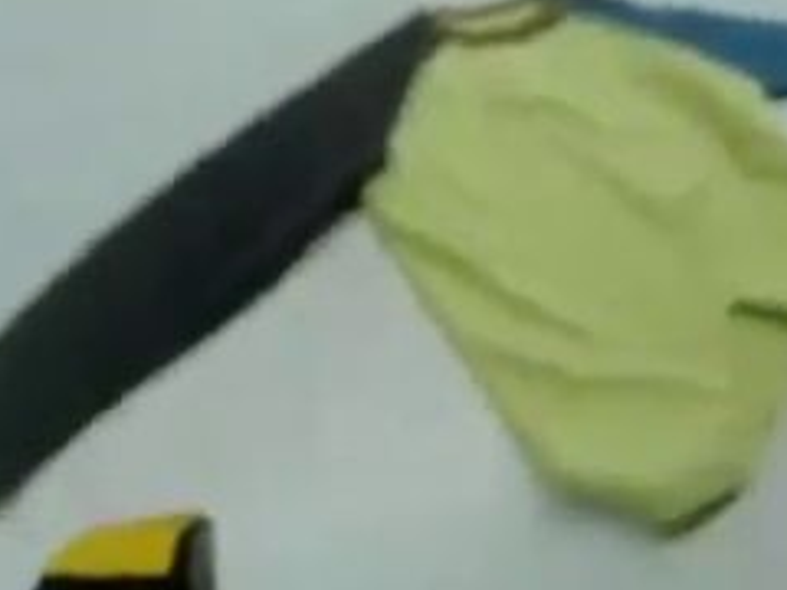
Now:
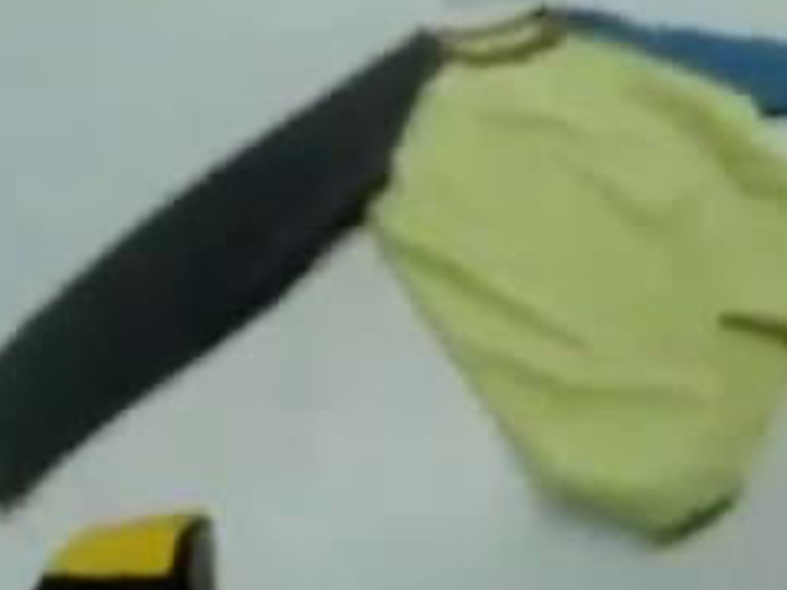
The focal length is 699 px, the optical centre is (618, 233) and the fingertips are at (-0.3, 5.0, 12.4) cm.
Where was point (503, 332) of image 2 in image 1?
[506, 326]
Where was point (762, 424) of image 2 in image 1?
[772, 416]
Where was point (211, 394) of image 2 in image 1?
[207, 386]
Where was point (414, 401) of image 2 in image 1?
[415, 393]
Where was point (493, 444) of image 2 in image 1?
[497, 438]
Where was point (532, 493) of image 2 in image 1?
[536, 488]
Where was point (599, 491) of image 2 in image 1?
[605, 488]
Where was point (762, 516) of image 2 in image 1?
[769, 510]
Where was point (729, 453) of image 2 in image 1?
[738, 447]
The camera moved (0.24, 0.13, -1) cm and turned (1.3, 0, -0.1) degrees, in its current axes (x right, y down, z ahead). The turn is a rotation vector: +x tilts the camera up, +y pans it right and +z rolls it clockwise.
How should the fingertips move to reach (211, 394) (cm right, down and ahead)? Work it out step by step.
Same point in image 1: (207, 386)
Lens distortion: too large to triangulate
Estimated depth: about 29.9 cm
Right of the camera: about -20.3 cm
Down from the camera: about 8.1 cm
From the fingertips = (right, down, depth) - fingertips = (-20.3, 8.1, 29.9) - (-0.3, 5.0, 12.4) = (-20.0, 3.1, 17.5) cm
If I closed now, would that point be between the fingertips? no
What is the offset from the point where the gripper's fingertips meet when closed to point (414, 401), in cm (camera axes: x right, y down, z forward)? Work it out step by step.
Same point in image 1: (415, 393)
Lens distortion: small
Without the rotation = (415, 393) rotated by (-1.3, 0, 0.1) degrees = (414, 409)
Parallax in y = 409 - 401 = 8 px, too small to triangulate
Estimated depth: about 32.7 cm
Right of the camera: about -10.0 cm
Down from the camera: about 8.3 cm
From the fingertips = (right, down, depth) - fingertips = (-10.0, 8.3, 32.7) - (-0.3, 5.0, 12.4) = (-9.7, 3.3, 20.3) cm
If I closed now, would that point be between the fingertips? no
